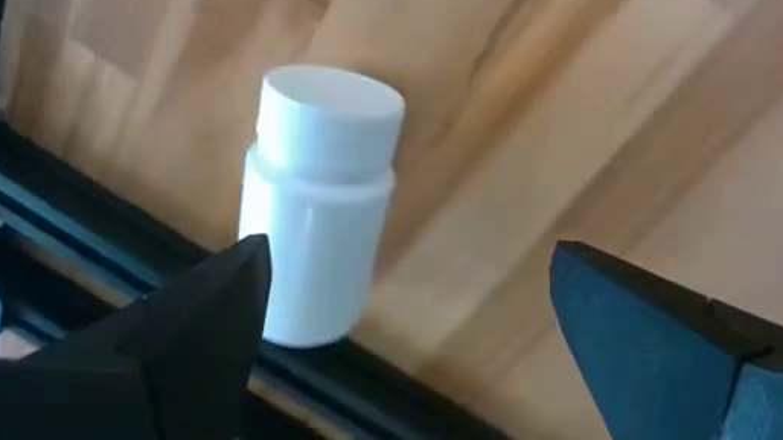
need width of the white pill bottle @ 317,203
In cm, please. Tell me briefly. 3.7 centimetres
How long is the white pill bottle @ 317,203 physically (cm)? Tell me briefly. Probably 7.8 centimetres.
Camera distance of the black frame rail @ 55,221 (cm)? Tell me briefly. That's 16.8 centimetres.
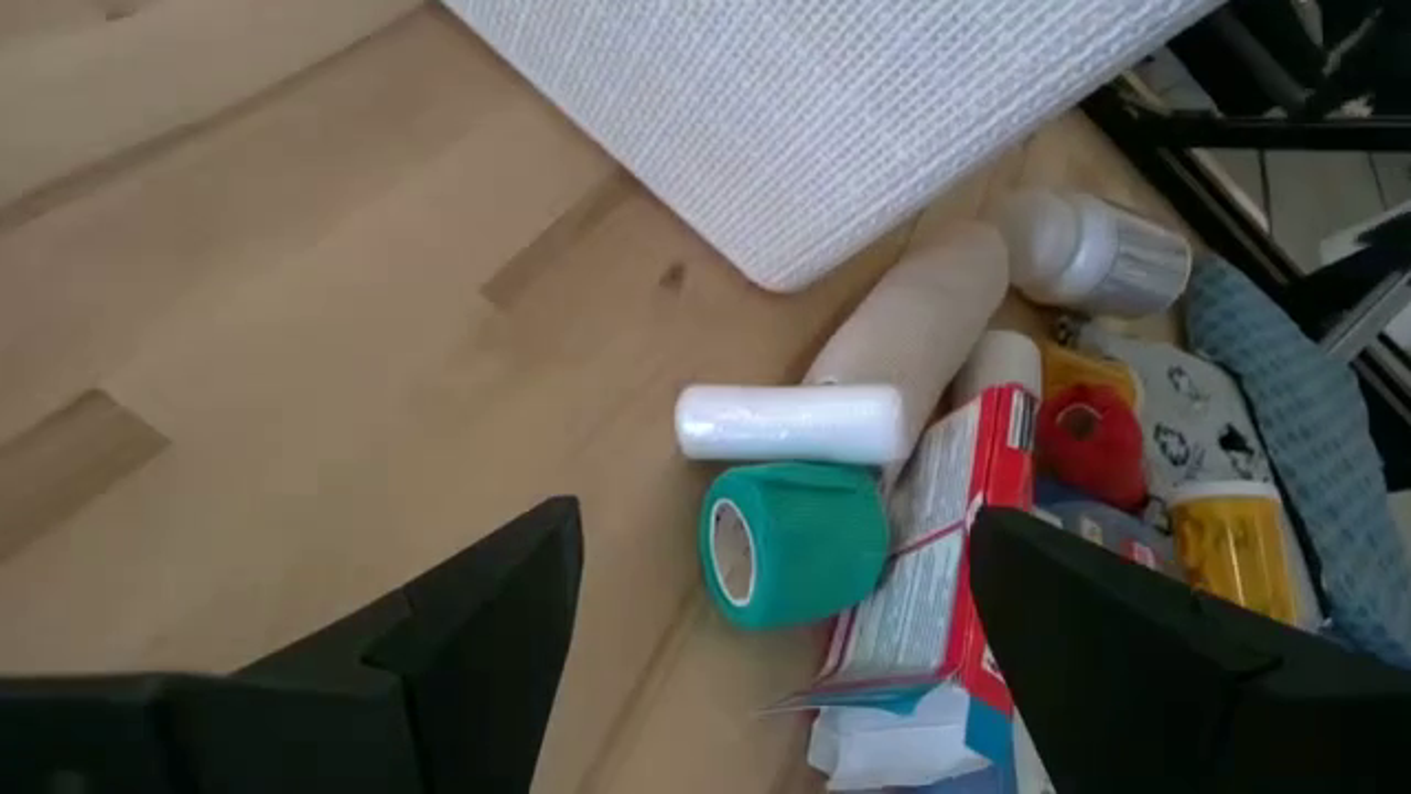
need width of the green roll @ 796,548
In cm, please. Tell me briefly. 6.3 centimetres
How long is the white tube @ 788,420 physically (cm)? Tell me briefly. Probably 7.5 centimetres.
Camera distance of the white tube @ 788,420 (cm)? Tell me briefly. That's 23.5 centimetres.
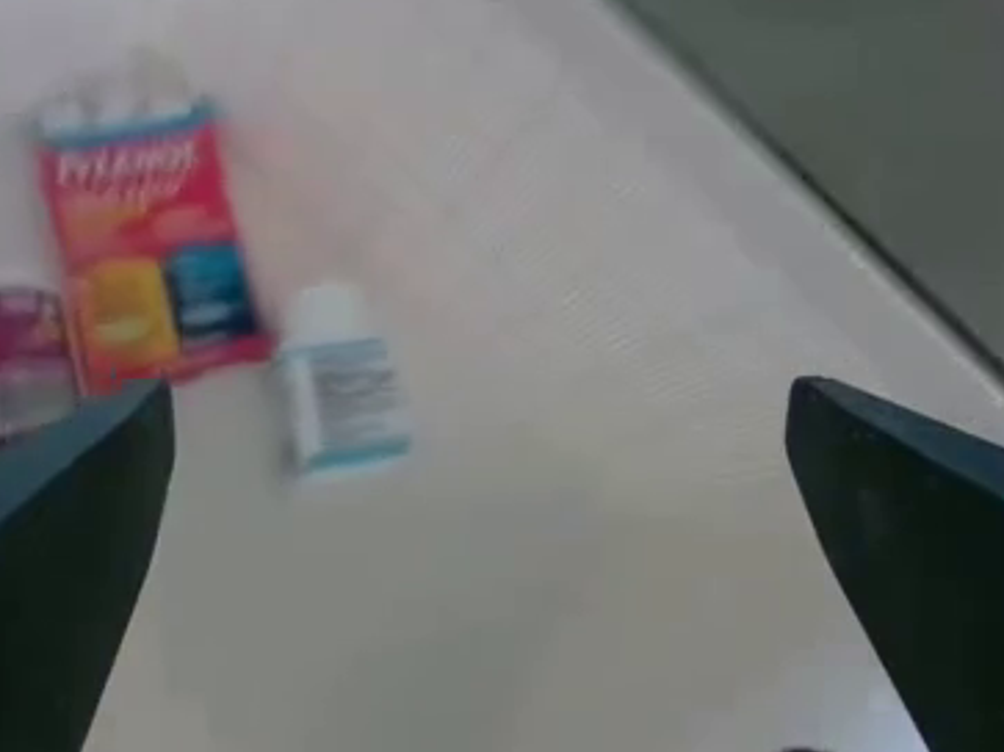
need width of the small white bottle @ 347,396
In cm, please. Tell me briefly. 5.2 centimetres
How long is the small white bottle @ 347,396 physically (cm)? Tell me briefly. Probably 8.2 centimetres.
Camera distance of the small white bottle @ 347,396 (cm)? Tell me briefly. That's 39.9 centimetres.
